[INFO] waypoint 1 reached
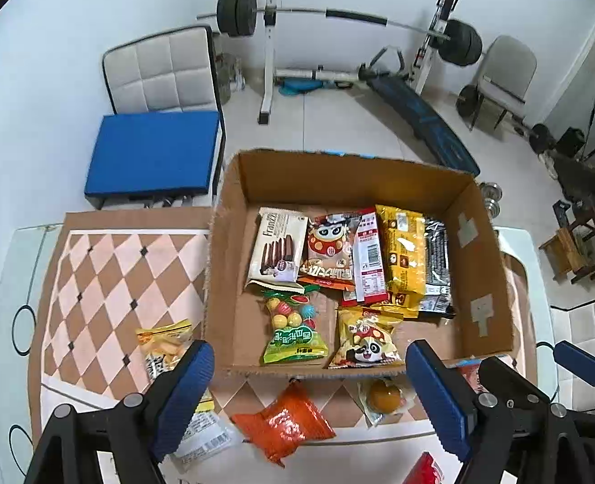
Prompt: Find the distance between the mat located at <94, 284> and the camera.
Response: 35.5 centimetres

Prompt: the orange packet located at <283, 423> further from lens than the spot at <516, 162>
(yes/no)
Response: no

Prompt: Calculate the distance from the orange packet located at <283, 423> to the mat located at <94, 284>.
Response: 35.3 centimetres

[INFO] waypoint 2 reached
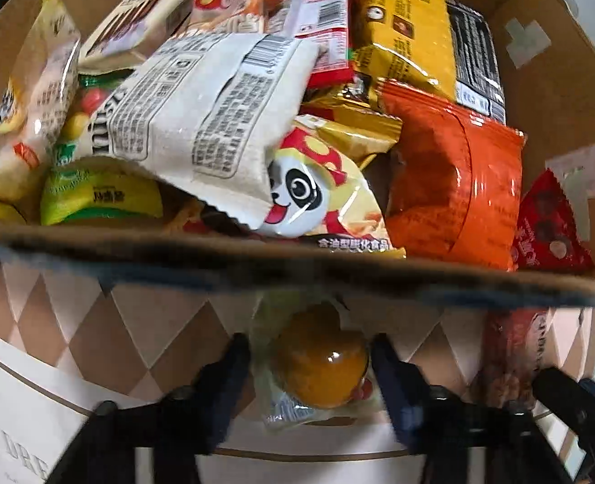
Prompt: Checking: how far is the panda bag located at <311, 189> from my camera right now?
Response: 8.1 centimetres

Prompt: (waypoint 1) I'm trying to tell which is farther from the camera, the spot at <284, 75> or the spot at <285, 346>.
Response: the spot at <284, 75>

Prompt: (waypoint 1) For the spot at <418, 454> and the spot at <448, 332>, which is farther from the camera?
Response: the spot at <448, 332>

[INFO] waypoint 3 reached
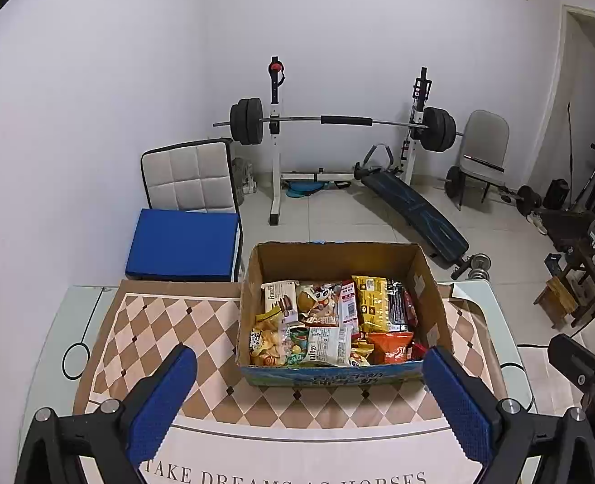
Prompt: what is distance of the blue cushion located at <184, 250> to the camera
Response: 99.3 centimetres

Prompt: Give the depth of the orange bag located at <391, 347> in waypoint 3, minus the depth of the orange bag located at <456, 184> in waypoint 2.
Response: 33.9 centimetres

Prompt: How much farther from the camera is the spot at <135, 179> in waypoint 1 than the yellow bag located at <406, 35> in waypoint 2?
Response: 61.3 centimetres

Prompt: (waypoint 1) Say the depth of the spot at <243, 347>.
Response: 32.1 centimetres

